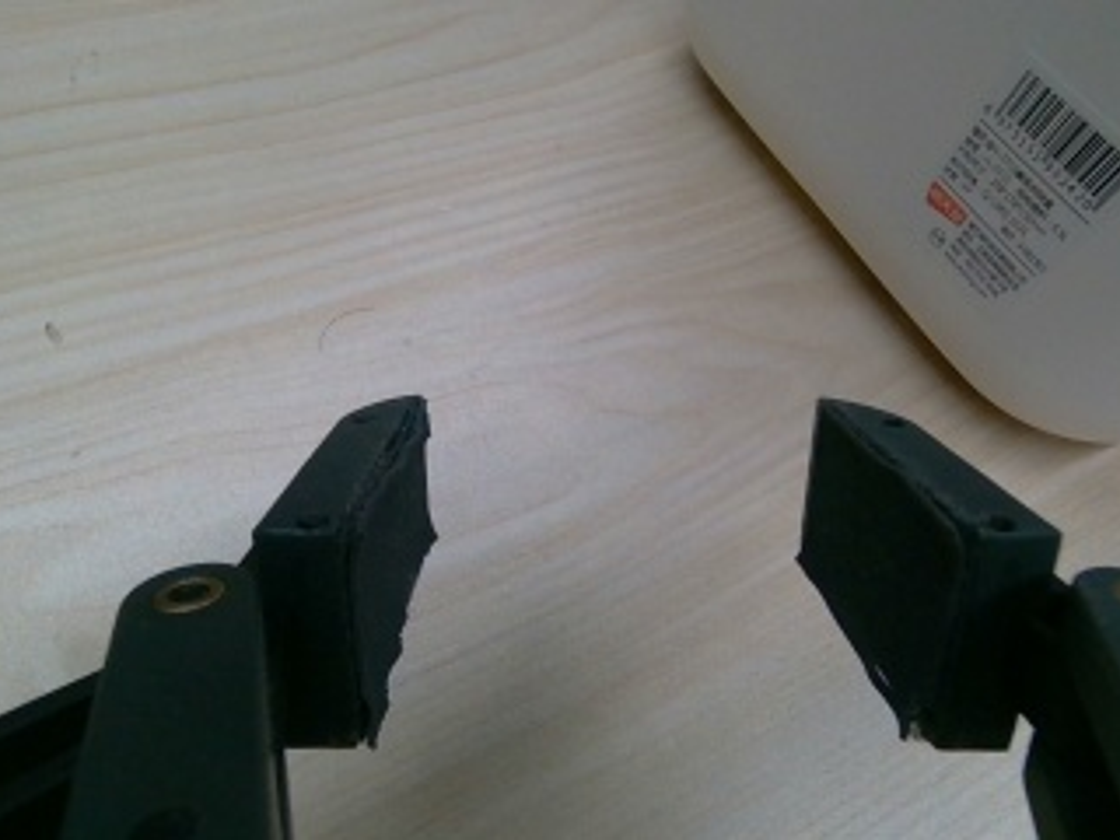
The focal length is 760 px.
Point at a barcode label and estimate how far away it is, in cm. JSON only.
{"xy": [1034, 110], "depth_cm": 12.4}
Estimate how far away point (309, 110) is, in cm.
19.2
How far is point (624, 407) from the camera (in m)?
0.158
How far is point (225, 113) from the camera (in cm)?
18.7
